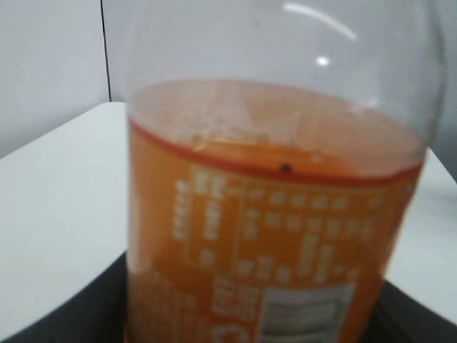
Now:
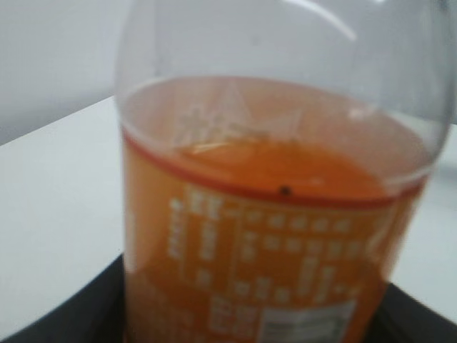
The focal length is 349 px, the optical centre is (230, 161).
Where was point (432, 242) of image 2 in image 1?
[405, 265]
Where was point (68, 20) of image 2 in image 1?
[15, 40]
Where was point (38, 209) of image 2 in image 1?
out of view
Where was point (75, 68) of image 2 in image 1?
[27, 90]
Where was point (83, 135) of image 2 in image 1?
[38, 168]
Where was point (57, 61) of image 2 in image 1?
[6, 85]
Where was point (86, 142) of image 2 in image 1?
[42, 176]
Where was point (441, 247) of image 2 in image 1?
[414, 270]
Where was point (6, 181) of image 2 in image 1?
out of view
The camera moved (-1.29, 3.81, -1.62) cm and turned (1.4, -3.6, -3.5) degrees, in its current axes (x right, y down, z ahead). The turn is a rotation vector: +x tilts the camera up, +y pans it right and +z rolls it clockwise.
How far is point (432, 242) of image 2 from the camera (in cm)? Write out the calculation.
Match in image 1: (405, 265)
Lens distortion: small
Without the rotation = (405, 265) rotated by (-1.4, 3.6, 3.5) degrees = (428, 290)
Parallax in y = 290 − 242 = 48 px
Pixels from centre = 290 − 161 = 129 px
Depth = (focal length × move down − pixels from centre × move ahead) ÷ parallax = (349 × 3.81 − 129 × (-1.62)) ÷ 48 = (1329.69 − (-208.98)) ÷ 48 = 1538.67 ÷ 48 = 32.1 cm
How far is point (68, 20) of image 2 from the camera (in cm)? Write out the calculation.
Match in image 1: (15, 40)
Lens distortion: small
Without the rotation = (15, 40) rotated by (-1.4, 3.6, 3.5) degrees = (53, 42)
Parallax in y = 42 − 20 = 22 px
Pixels from centre = 42 − 161 = -119 px
Depth = (focal length × move down − pixels from centre × move ahead) ÷ parallax = (349 × 3.81 − (-119) × (-1.62)) ÷ 22 = (1329.69 − 192.78) ÷ 22 = 1136.91 ÷ 22 = 51.7 cm
